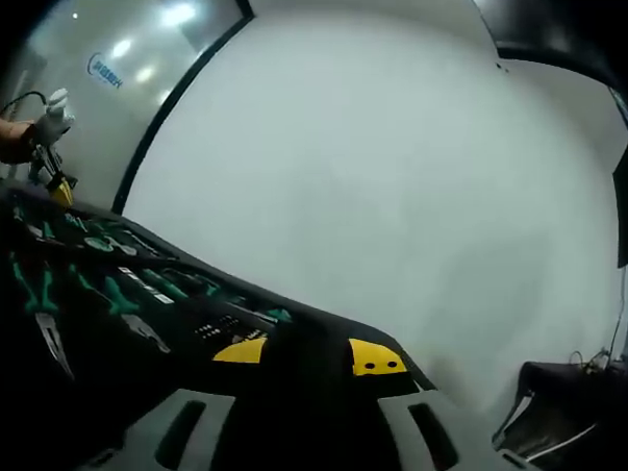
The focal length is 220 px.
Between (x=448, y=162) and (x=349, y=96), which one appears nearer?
(x=448, y=162)

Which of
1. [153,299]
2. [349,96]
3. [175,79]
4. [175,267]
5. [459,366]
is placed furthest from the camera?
[175,79]

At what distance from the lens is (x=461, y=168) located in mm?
599

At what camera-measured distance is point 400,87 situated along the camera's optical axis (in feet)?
2.203

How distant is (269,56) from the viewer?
787 millimetres

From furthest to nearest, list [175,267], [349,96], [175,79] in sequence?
[175,79]
[349,96]
[175,267]

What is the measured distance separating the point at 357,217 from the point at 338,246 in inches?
3.98

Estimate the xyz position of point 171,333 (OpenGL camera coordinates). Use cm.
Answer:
(-11.6, -8.0, -13.8)

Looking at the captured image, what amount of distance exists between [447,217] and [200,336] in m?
0.683

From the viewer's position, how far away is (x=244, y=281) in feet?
1.976

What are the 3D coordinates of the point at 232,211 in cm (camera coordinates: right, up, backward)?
(-26.6, 8.1, -68.7)

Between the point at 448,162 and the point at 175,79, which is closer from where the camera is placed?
the point at 448,162

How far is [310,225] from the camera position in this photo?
64.6 cm

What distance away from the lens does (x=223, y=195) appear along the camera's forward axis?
0.701m

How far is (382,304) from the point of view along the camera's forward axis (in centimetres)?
58.6

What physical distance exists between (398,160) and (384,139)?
0.293 feet

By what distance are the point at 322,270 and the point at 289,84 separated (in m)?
0.728

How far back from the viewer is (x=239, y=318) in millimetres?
242

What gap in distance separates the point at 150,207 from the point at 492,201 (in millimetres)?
1323

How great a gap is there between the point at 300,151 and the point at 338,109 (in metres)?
0.217

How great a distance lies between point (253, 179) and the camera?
27.25 inches

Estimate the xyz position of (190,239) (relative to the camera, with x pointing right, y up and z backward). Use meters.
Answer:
(-0.442, -0.011, -0.698)
